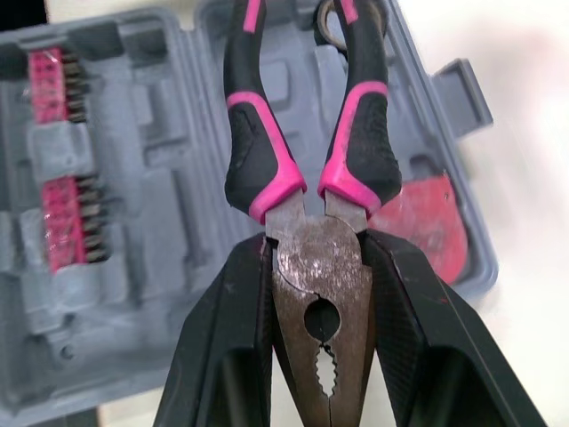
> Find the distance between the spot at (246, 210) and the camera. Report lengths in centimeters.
The spot at (246, 210) sits about 9.1 cm away.
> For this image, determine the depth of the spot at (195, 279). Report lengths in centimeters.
It's about 18.1 cm away.
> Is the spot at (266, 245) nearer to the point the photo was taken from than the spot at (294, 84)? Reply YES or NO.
YES.
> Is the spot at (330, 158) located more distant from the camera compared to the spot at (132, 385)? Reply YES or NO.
NO.
